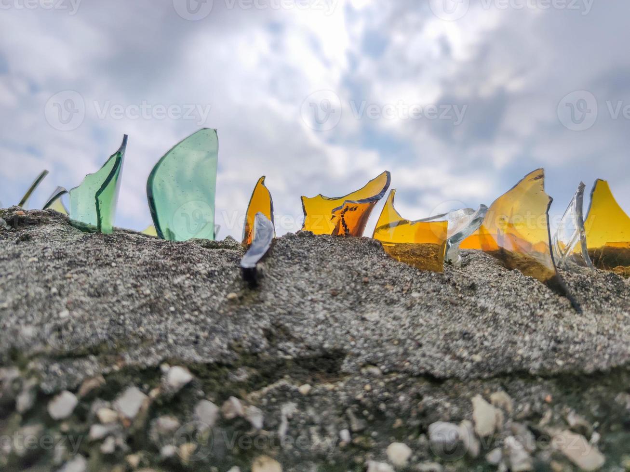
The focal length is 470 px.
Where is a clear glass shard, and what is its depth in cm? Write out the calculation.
Pixel: (186, 189)
Endpoints: (174, 240), (199, 129)
Span in pixels = √((199 - 174)² + (240 - 129)²) = 114 px
Physical span ≈ 7.2 cm
Distance from the camera = focal length · physical span / span in pixels = 470 · 7.2 / 114 = 29.7 cm
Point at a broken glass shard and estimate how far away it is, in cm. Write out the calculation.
Pixel: (521, 233)
Endpoints: (509, 190), (577, 309)
Span in pixels = √((577 - 509)² + (309 - 190)²) = 137 px
Physical span ≈ 7.3 cm
Distance from the camera = focal length · physical span / span in pixels = 470 · 7.3 / 137 = 25.0 cm
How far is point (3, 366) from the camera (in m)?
0.16
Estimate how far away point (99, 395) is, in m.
0.16
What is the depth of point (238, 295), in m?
0.20
